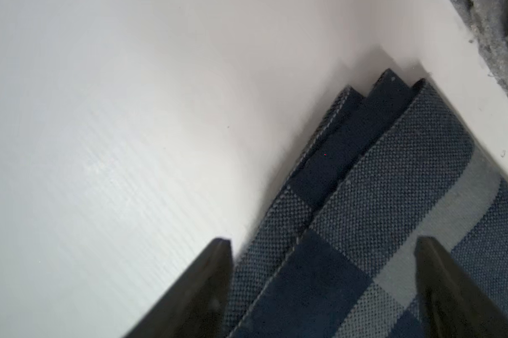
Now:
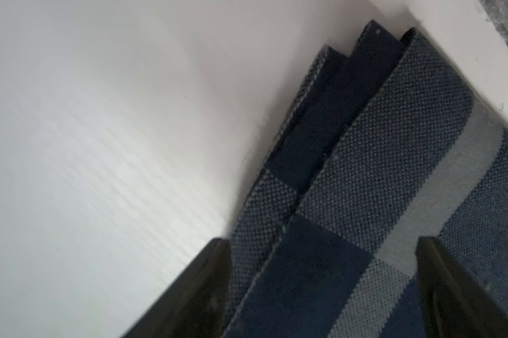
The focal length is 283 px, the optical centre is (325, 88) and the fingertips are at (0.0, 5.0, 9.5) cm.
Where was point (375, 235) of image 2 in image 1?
[376, 260]
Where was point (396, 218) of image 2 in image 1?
[396, 247]
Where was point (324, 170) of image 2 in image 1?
[337, 192]
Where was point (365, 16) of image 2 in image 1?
[382, 65]
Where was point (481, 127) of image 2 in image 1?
[479, 173]
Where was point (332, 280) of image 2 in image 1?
[334, 296]
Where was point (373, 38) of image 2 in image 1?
[389, 83]
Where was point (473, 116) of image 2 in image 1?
[472, 162]
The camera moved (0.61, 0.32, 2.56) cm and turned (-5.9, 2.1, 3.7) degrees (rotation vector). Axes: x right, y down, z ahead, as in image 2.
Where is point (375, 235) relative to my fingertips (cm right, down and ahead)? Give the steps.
Same point in image 1: (376, 260)
Lens distortion: small, but non-square pixels can throw off triangulation
Depth by eye ≈ 15.4 cm
Right of the camera ≈ 2.7 cm
Down from the camera ≈ 7.5 cm
Offset = (right, down, depth) - fingertips = (2.7, 7.5, 15.4) - (0.0, 5.0, 9.5) = (2.7, 2.5, 5.9) cm
Is that point where the fingertips would close? no
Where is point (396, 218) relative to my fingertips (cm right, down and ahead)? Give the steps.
Same point in image 1: (396, 247)
Lens distortion: small, but non-square pixels can throw off triangulation
Depth by eye ≈ 15.7 cm
Right of the camera ≈ 3.9 cm
Down from the camera ≈ 6.8 cm
Offset = (right, down, depth) - fingertips = (3.9, 6.8, 15.7) - (0.0, 5.0, 9.5) = (3.9, 1.8, 6.2) cm
Is that point where the fingertips would close? no
